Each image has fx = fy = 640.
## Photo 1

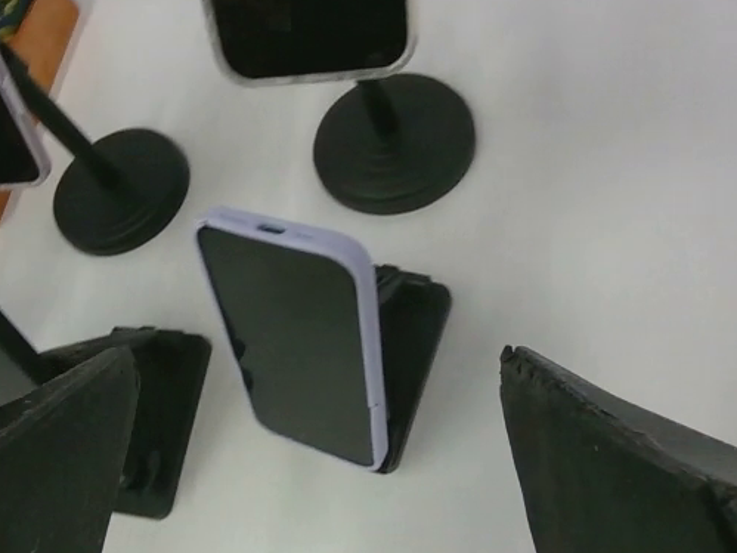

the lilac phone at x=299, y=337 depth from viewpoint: 26.7 cm
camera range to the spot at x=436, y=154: 41.4 cm
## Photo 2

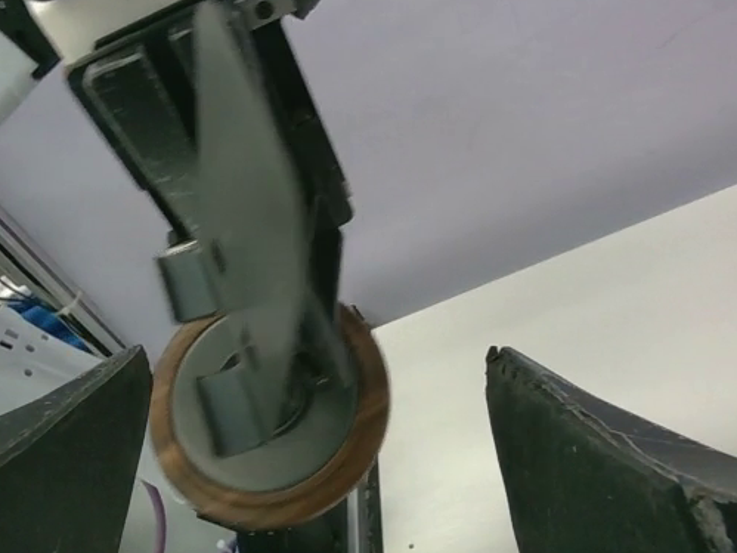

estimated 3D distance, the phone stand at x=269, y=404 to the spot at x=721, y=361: 42.6 cm
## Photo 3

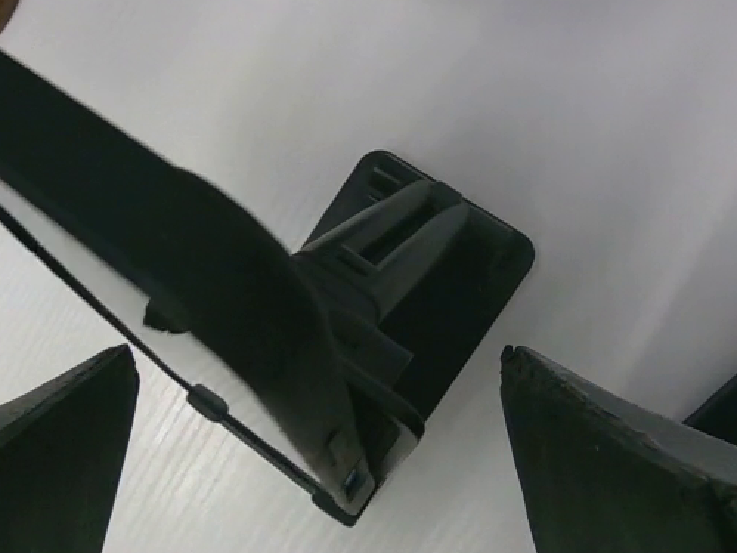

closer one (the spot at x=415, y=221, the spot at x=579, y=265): The spot at x=415, y=221
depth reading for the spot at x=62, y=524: 10.3 cm
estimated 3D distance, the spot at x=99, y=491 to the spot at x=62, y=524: 1.7 cm
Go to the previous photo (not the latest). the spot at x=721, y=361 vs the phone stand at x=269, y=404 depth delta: 29.8 cm
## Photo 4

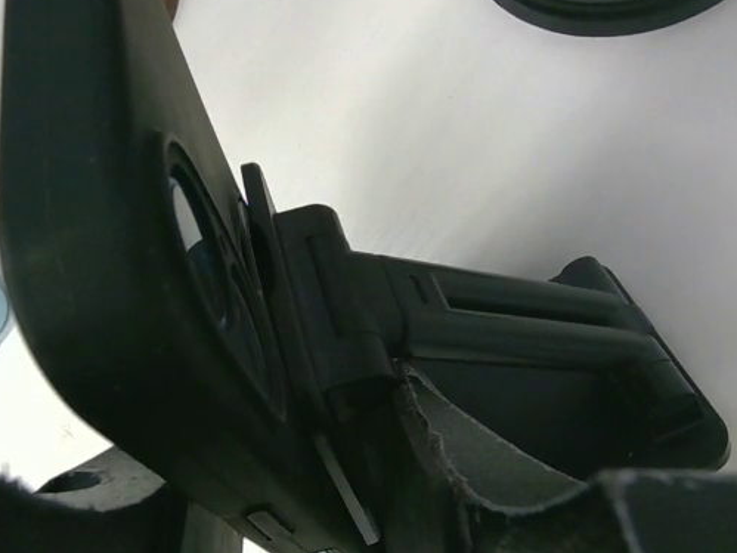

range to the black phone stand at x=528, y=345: 14.3 cm
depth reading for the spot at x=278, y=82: 26.2 cm
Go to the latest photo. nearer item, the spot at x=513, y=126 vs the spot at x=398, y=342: The spot at x=398, y=342
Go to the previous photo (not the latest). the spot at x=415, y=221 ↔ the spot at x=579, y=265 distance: 6.6 cm
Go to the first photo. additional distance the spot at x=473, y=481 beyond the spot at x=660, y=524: 25.0 cm
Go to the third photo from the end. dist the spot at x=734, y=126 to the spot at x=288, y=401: 62.9 cm
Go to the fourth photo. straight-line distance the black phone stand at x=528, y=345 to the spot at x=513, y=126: 11.1 cm
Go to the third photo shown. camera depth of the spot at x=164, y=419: 23.6 cm
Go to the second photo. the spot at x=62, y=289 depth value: 73.6 cm
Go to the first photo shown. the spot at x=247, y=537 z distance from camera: 34.1 cm
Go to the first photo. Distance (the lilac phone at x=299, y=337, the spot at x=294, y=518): 12.8 cm
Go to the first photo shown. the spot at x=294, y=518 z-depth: 34.0 cm
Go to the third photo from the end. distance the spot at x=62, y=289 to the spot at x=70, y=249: 5.3 cm
